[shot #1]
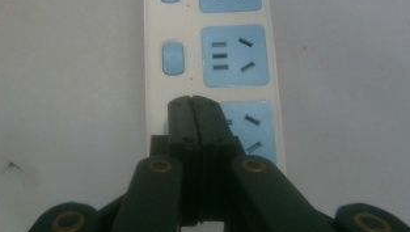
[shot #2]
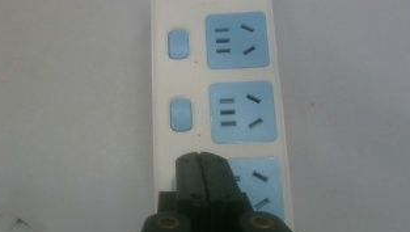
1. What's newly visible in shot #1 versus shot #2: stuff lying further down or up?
down
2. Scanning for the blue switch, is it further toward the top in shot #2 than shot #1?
no
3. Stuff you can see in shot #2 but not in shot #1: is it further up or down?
up
